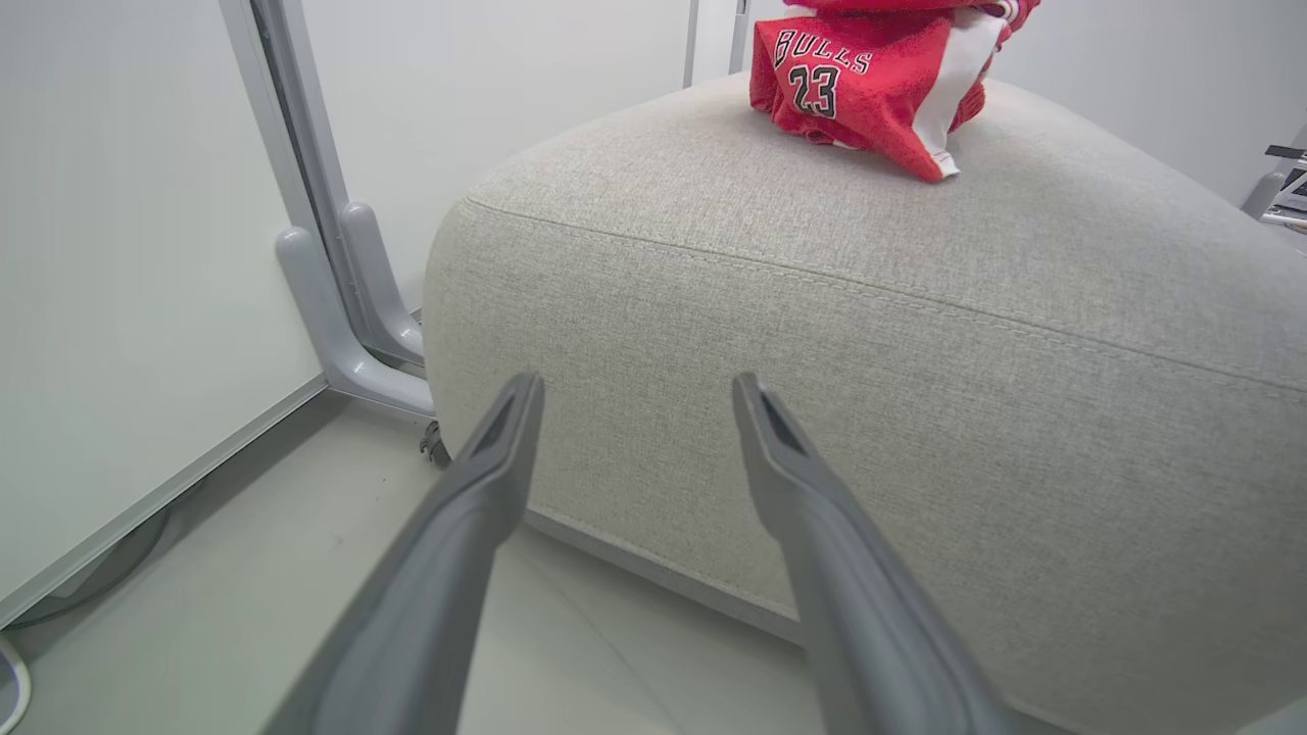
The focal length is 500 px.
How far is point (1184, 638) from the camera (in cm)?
20.5
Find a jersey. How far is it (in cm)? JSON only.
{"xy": [849, 91], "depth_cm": 26.6}
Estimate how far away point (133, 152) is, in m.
0.34
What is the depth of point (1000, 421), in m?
0.21
